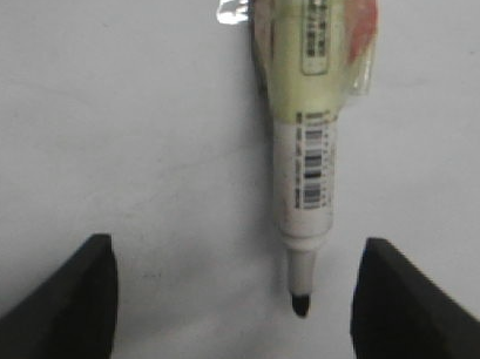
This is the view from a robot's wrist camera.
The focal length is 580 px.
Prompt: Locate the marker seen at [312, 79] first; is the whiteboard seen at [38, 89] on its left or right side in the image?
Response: left

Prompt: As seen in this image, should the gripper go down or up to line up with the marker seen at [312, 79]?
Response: up

